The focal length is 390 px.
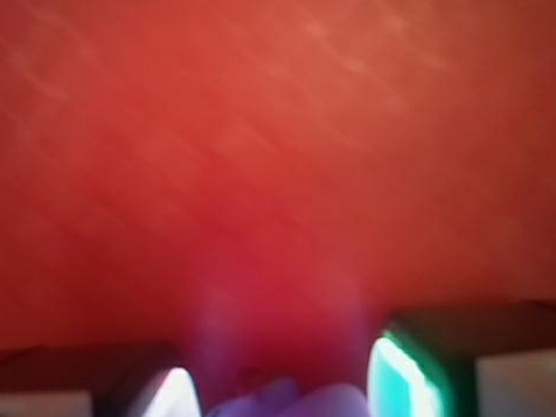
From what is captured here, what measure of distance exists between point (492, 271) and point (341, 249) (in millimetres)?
28

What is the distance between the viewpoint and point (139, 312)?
0.069m

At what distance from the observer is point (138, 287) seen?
6.8cm

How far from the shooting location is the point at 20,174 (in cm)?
6.6

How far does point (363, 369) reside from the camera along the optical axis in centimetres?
6.8

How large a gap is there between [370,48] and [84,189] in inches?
2.12

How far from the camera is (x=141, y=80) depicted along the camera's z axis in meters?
0.065

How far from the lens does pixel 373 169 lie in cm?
6.5

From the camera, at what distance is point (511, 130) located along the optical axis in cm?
6.4

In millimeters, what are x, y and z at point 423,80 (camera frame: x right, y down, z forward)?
(24, -21, 64)

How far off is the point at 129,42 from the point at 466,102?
5.7 cm

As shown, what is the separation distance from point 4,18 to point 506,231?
0.312ft

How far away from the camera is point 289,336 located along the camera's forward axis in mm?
69

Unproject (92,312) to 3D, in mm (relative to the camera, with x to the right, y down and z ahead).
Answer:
(-34, 19, 69)

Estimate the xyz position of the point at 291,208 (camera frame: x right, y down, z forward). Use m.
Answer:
(0.002, 0.000, 0.066)

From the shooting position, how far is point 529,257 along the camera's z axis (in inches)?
2.62

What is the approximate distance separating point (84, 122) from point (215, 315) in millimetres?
40
